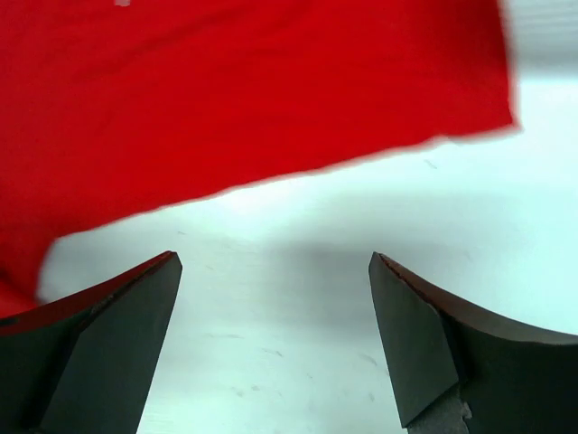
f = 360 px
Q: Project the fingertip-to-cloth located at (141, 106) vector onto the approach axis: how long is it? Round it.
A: 0.15 m
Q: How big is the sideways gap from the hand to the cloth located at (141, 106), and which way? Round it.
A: Left 0.11 m
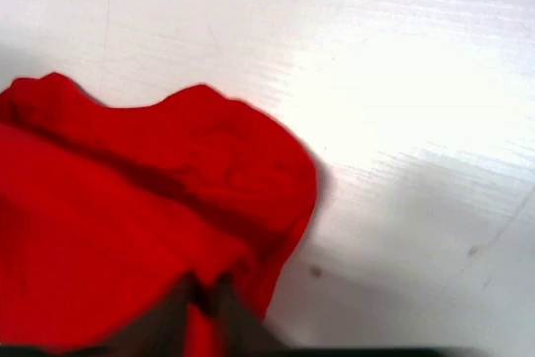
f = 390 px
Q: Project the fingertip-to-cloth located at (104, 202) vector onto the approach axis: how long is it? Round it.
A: 0.07 m
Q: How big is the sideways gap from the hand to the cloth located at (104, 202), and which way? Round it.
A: Left 0.06 m
